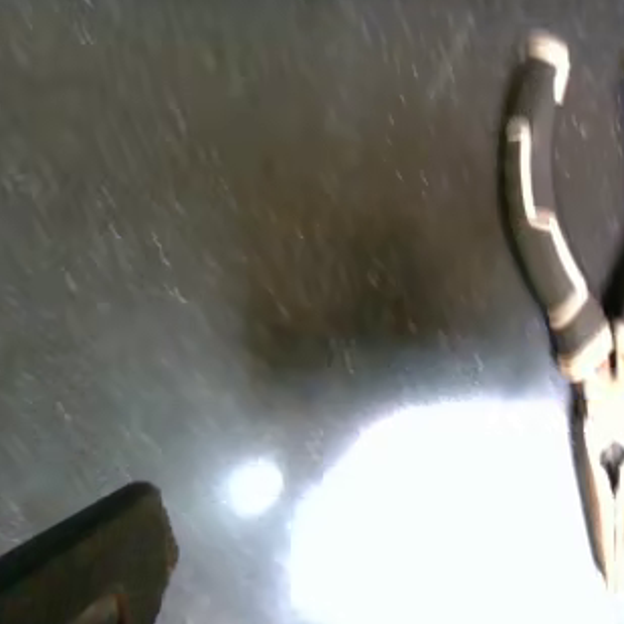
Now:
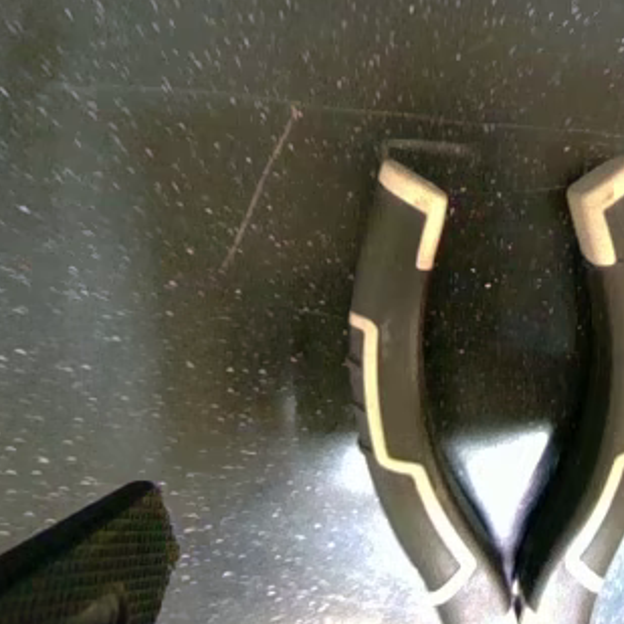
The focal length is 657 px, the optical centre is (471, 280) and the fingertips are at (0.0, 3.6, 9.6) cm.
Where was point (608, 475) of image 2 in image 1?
out of view
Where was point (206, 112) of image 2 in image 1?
[418, 18]
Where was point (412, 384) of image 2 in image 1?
[549, 171]
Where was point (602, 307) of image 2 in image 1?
out of view
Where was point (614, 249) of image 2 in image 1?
out of view
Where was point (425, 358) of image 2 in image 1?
[552, 166]
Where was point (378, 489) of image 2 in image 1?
[516, 249]
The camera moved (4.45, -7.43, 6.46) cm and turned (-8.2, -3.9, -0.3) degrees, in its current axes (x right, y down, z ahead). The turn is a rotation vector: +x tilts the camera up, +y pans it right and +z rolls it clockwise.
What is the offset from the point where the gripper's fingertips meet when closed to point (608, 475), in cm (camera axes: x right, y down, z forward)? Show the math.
Same point in image 1: out of view, so can't triangulate
Depth ~ 11.7 cm
Right of the camera = (x - centre x) * depth / focal length = (608 - 471) * 11.7 / 657 = 2.4 cm
Down from the camera = (y - centre y) * depth / focal length = (475 - 280) * 11.7 / 657 = 3.5 cm
Offset = (right, down, depth) - fingertips = (2.4, 3.5, 11.7) - (0.0, 3.6, 9.6) = (2.4, -0.1, 2.1) cm
Would closing now pinch that exact spot? no
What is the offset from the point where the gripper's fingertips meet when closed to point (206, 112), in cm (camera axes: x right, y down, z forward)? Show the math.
Same point in image 1: (418, 18)
Lens distortion: small
Corrected for the turn = (418, 18) rotated by (8.2, 3.9, 0.3) degrees = (462, -98)
Shift in x = 462 - 206 = 256 px
Pixels from centre = 462 - 471 = -9 px
Depth = (focal length * move right - pixels from centre * move ahead) / shift = (657 * 4.45 - (-9) * 6.46) / 256 = (2923.65 - (-58.14)) / 256 = 2981.79 / 256 = 11.6 cm
Right of the camera = (x - centre x) * depth / focal length = (206 - 471) * 11.6 / 657 = -4.7 cm
Down from the camera = (y - centre y) * depth / focal length = (112 - 280) * 11.6 / 657 = -3.0 cm
Offset = (right, down, depth) - fingertips = (-4.7, -3.0, 11.6) - (0.0, 3.6, 9.6) = (-4.7, -6.6, 2.0) cm
Would closing now pinch that exact spot? no
